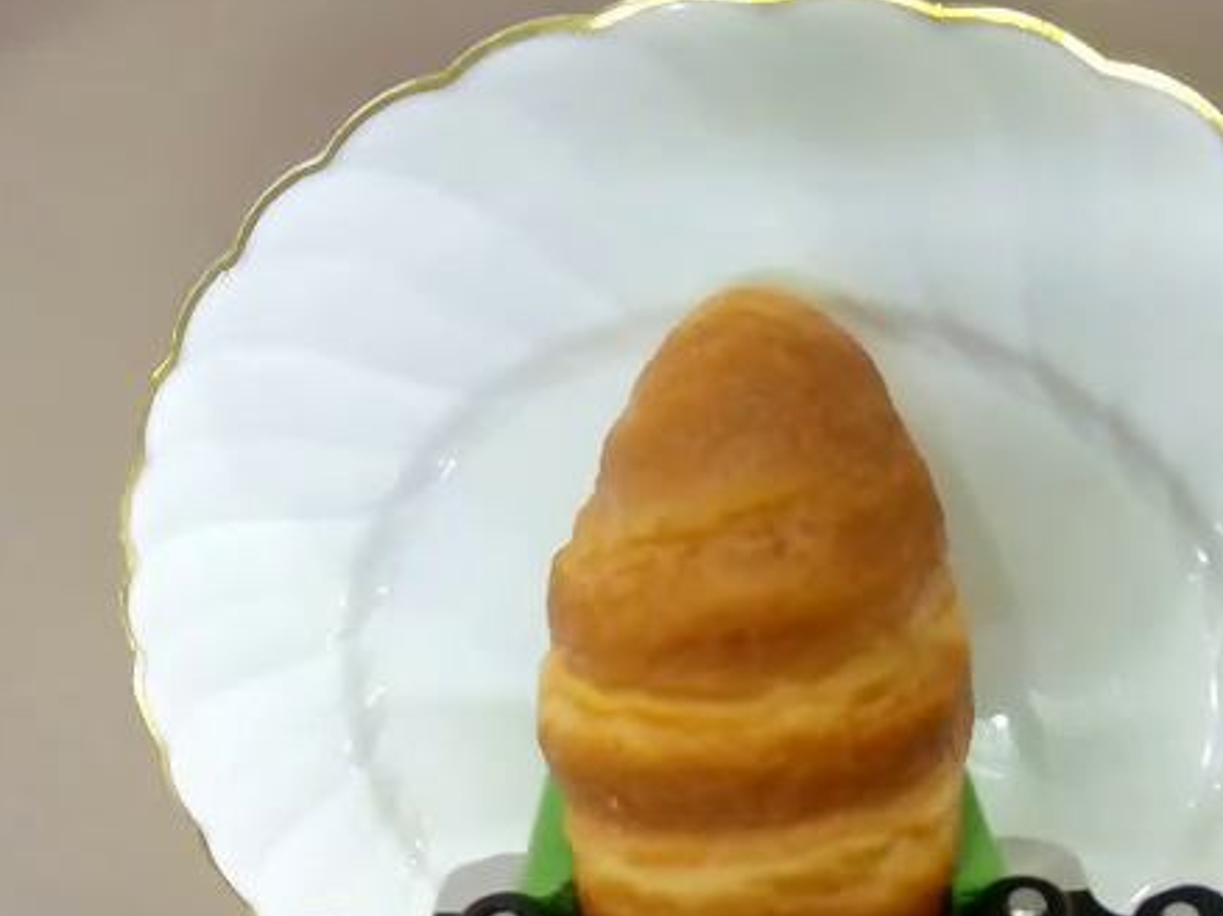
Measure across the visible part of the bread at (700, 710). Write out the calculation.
Actual span: about 4.8 cm
Endpoints: (537, 710), (970, 710)
Apparent span = 970 - 537 = 433 px
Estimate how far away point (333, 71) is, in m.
0.125
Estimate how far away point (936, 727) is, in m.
0.104
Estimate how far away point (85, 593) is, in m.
0.170
